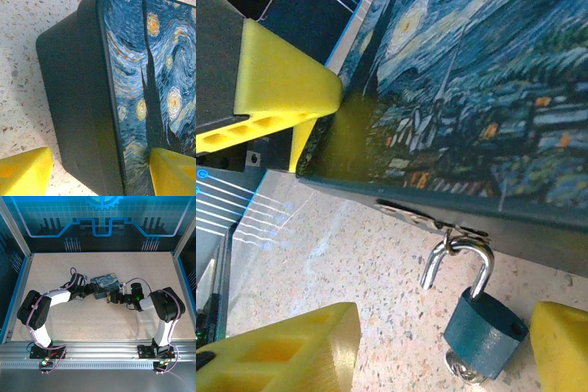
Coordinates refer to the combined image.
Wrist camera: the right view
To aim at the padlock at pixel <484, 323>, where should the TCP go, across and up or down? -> right: 0.013 m, then down: 0.011 m
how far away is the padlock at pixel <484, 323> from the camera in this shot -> 0.105 m
